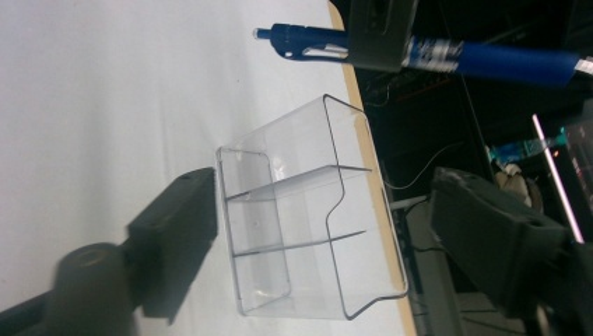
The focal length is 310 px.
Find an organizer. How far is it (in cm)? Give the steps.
Location: (315, 258)
Opposite edges: (279, 120), (328, 318)
Size in the image = √((328 - 279)² + (318 - 120)²) = 204 px
Physical size ≈ 12.1 cm
Distance from the camera = focal length · physical size / size in the image = 310 · 12.1 / 204 = 18.4 cm
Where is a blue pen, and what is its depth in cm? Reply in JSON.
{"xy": [546, 67], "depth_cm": 11.3}
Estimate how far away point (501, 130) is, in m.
1.366
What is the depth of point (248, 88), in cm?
28.6
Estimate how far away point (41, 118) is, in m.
0.152
